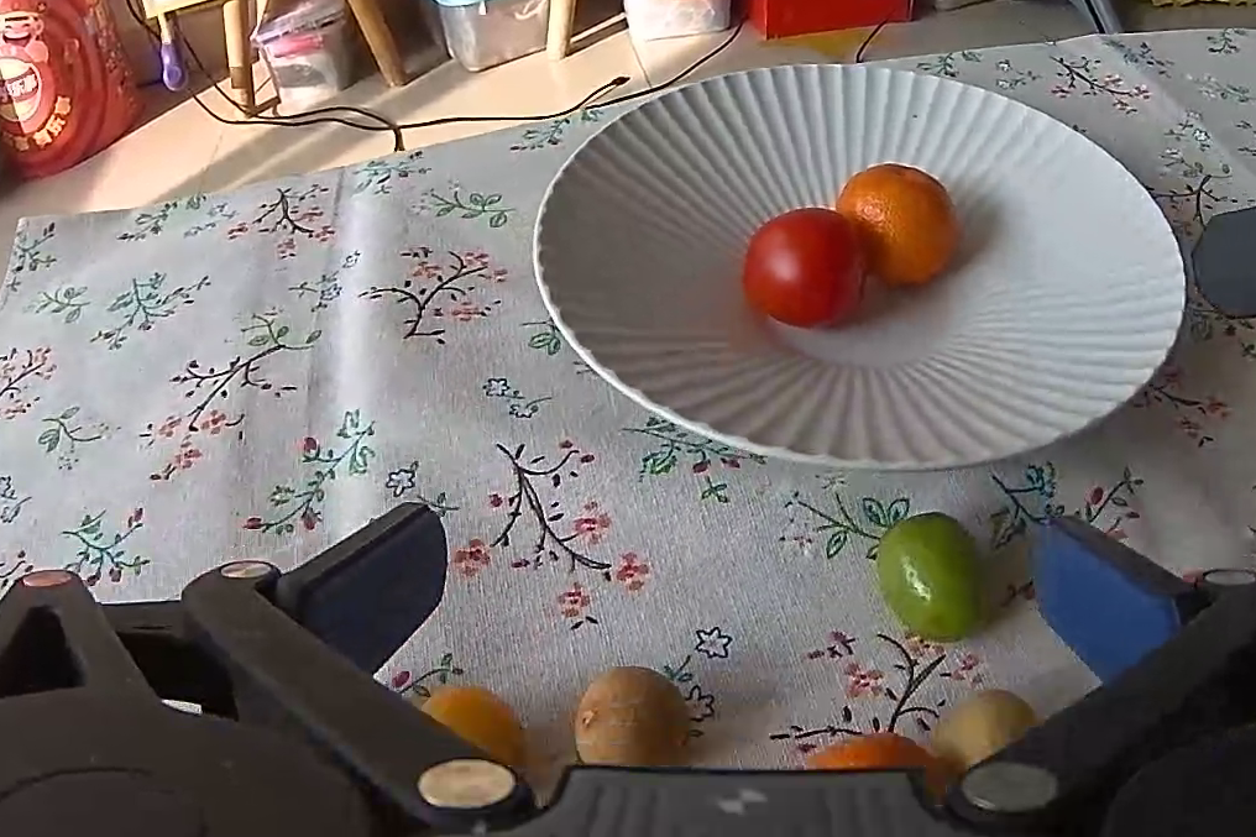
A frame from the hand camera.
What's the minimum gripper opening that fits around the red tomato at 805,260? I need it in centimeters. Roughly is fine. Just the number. 4
